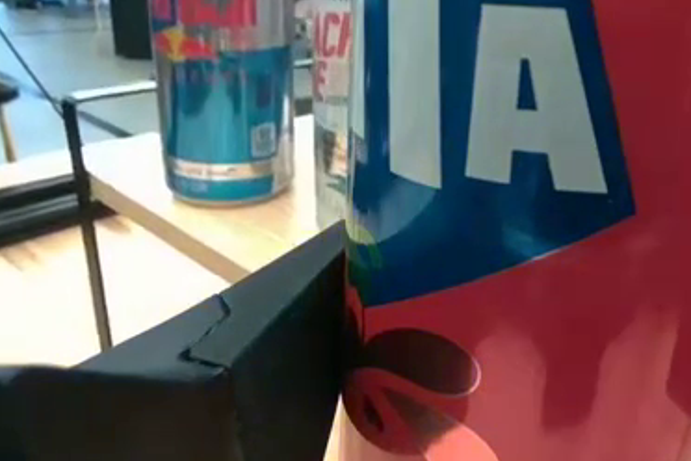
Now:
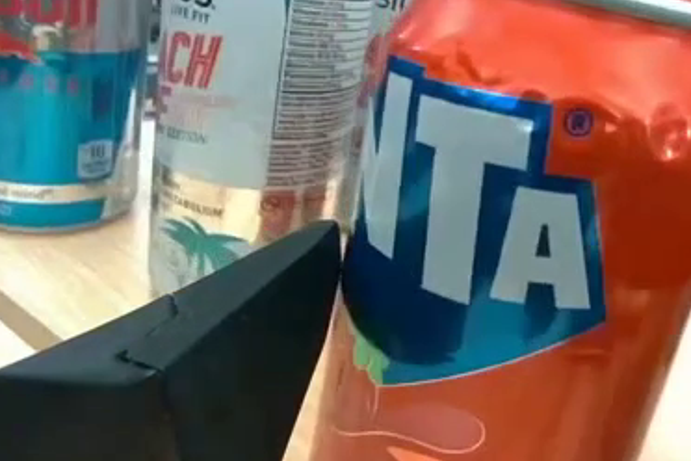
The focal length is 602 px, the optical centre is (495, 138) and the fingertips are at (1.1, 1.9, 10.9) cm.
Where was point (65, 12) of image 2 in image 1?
[234, 16]
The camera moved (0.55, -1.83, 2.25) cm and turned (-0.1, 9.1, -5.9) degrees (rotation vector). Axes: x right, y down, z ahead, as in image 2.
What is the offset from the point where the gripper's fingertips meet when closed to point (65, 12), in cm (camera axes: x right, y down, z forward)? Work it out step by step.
Match in image 1: (234, 16)
Lens distortion: small
Without the rotation = (234, 16) rotated by (0.1, -9.1, 5.9) degrees = (127, -29)
Shift in x = 127 - 65 = 62 px
Pixels from centre = 127 - 495 = -368 px
Depth = (focal length * move right - pixels from centre * move ahead) / shift = (602 * 0.55 - (-368) * 2.25) / 62 = (331.1 - (-828)) / 62 = 1159.1 / 62 = 18.7 cm
Right of the camera: about -13.5 cm
Down from the camera: about -4.0 cm
Offset = (right, down, depth) - fingertips = (-13.5, -4.0, 18.7) - (1.1, 1.9, 10.9) = (-14.6, -5.9, 7.8) cm
Is that point where the fingertips would close? no
